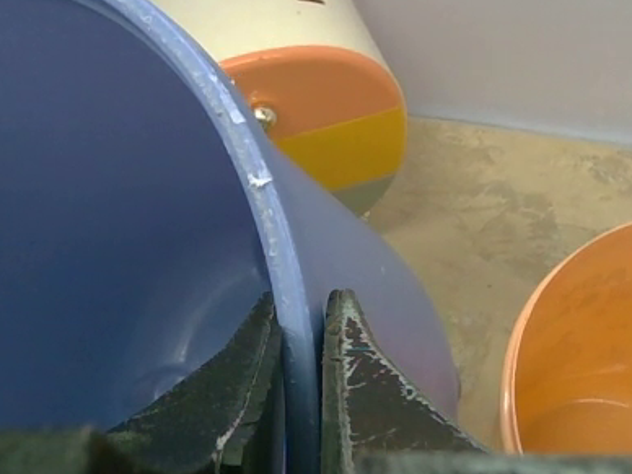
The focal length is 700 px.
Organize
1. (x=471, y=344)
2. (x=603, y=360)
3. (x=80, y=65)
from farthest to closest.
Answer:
(x=471, y=344)
(x=603, y=360)
(x=80, y=65)

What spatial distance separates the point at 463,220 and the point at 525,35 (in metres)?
0.189

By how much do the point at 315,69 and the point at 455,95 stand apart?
30.0 centimetres

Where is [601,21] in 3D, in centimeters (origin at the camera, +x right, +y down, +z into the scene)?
(26.4, -19.8, 62.0)

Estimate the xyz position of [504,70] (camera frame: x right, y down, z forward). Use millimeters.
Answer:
(191, -168, 692)

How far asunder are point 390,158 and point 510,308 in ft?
0.593

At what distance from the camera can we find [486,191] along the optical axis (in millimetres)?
697

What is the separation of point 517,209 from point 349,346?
605mm

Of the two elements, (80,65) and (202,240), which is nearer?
(80,65)

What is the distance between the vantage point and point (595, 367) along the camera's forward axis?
530mm

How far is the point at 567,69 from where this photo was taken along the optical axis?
0.672 metres

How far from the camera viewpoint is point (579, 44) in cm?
64.7

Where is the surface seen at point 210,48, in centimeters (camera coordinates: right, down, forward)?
(-7.0, -12.6, 46.5)

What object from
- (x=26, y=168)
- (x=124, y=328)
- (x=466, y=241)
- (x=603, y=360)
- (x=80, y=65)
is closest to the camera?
(x=80, y=65)

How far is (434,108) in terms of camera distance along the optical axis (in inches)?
29.73

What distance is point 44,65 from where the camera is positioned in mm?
222

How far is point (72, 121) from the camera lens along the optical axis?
0.783 feet

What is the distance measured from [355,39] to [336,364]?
0.423 metres

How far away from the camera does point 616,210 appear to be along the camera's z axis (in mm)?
677

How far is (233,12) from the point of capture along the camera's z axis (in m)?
0.483

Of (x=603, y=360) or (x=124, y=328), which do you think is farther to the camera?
(x=603, y=360)

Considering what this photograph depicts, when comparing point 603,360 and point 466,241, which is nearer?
point 603,360

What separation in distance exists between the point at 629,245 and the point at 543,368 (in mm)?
142
